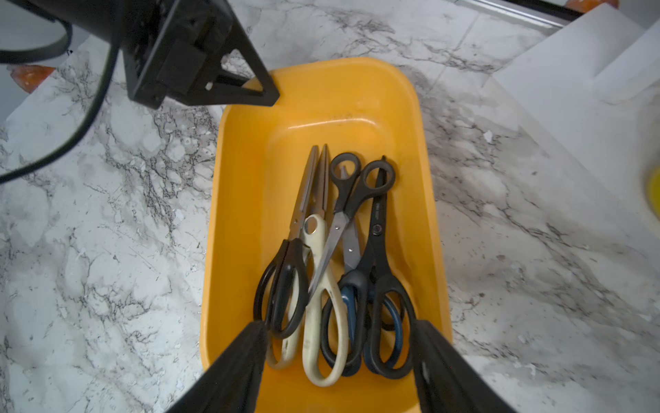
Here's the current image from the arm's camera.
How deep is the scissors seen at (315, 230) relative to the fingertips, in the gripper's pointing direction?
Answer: About 11.1 cm along the axis.
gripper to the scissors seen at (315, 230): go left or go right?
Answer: I'm going with left.
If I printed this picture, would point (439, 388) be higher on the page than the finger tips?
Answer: No.
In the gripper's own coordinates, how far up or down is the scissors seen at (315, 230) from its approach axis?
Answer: Shift 2.2 cm down.
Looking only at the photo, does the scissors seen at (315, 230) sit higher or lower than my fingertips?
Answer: The scissors seen at (315, 230) is higher in the photo.
